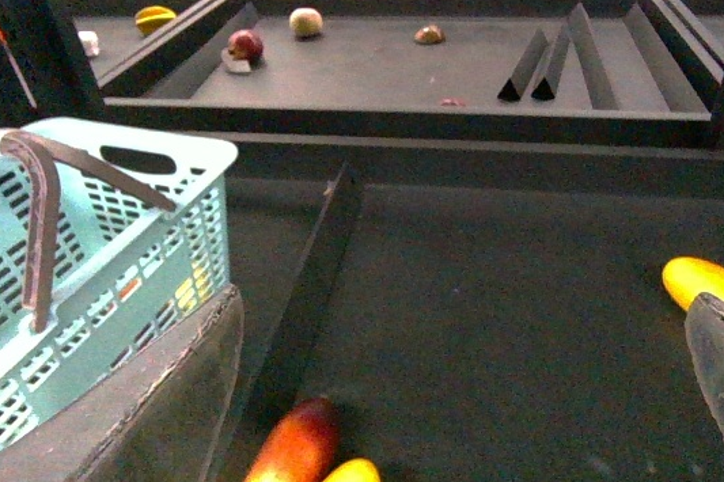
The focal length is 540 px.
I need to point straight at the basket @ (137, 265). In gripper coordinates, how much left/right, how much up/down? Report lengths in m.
0.245 to the left; 0.212 down

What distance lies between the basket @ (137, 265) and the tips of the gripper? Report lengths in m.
0.428

